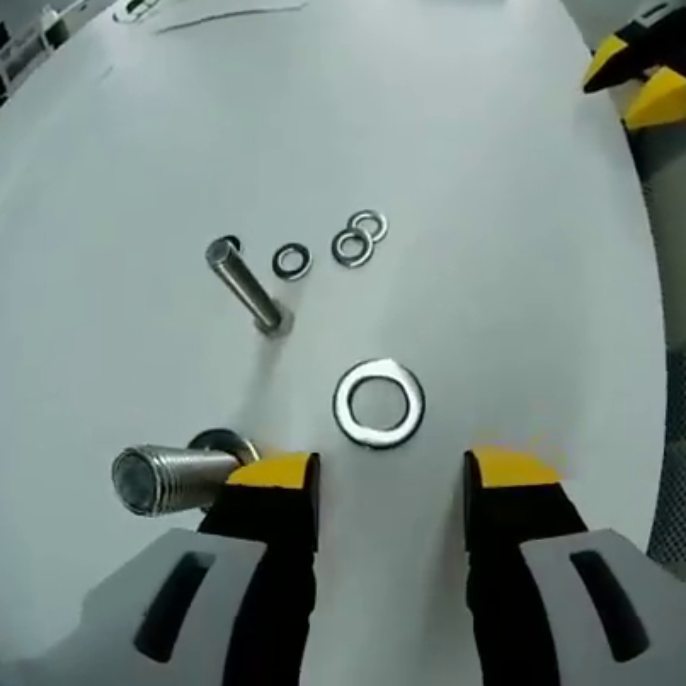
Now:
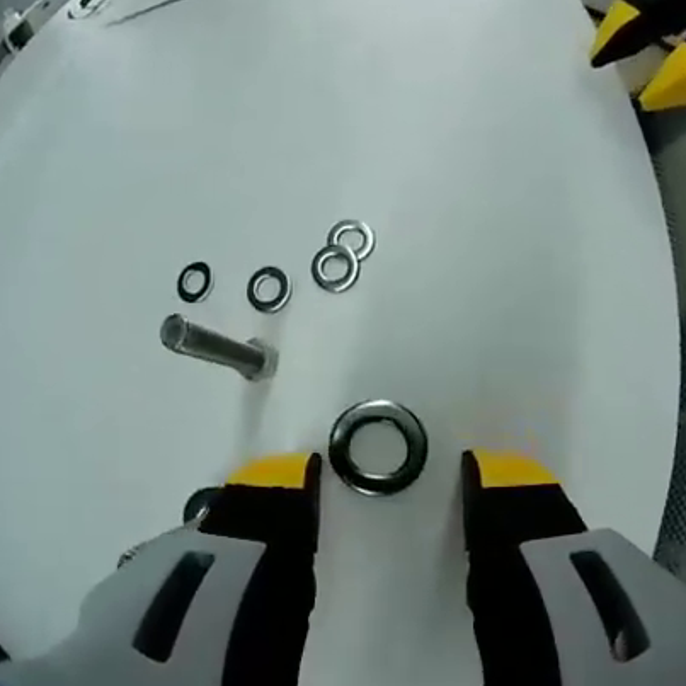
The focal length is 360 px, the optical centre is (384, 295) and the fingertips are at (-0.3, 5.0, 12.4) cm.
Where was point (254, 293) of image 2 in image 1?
[278, 263]
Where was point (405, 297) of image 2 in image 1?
[413, 276]
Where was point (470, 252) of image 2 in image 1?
[472, 245]
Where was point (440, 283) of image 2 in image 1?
[443, 268]
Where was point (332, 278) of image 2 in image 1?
[349, 255]
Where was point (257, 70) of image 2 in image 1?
[292, 85]
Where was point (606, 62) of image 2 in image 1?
[598, 88]
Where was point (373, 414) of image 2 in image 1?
[377, 373]
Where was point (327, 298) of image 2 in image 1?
[343, 272]
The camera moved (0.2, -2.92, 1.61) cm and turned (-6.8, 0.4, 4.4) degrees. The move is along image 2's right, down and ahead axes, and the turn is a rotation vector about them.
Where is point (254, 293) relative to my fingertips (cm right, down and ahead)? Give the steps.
Match in image 1: (278, 263)
Lens distortion: small
Without the rotation = (278, 263) rotated by (6.8, -0.4, -4.4) degrees = (270, 228)
Disparity in y = 228 - 293 = -65 px
Pixels from centre = 228 - 295 = -67 px
Depth = (focal length * move down - pixels from centre * move ahead) / disparity = (360 * (-2.92) - (-67) * 1.61) / (-65) = (-1051.2 - (-107.87)) / (-65) = -943.33 / (-65) = 14.5 cm
Right of the camera ≈ -5.5 cm
Down from the camera ≈ -0.1 cm
Offset = (right, down, depth) - fingertips = (-5.5, -0.1, 14.5) - (-0.3, 5.0, 12.4) = (-5.2, -5.1, 2.1) cm
Would closing now pinch that exact spot? no
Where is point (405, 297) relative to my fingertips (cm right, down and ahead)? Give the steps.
Match in image 1: (413, 276)
Lens distortion: small
Without the rotation = (413, 276) rotated by (6.8, -0.4, -4.4) degrees = (408, 231)
Disparity in y = 231 - 297 = -66 px
Pixels from centre = 231 - 295 = -64 px
Depth = (focal length * move down - pixels from centre * move ahead) / disparity = (360 * (-2.92) - (-64) * 1.61) / (-66) = (-1051.2 - (-103.04)) / (-66) = -948.16 / (-66) = 14.4 cm
Right of the camera = (x - centre x) * depth / focal length = (405 - 384) * 14.4 / 360 = 0.8 cm
Down from the camera = (y - centre y) * depth / focal length = (297 - 295) * 14.4 / 360 = 0.1 cm
Offset = (right, down, depth) - fingertips = (0.8, 0.1, 14.4) - (-0.3, 5.0, 12.4) = (1.1, -4.9, 2.0) cm
Would closing now pinch that exact spot? no
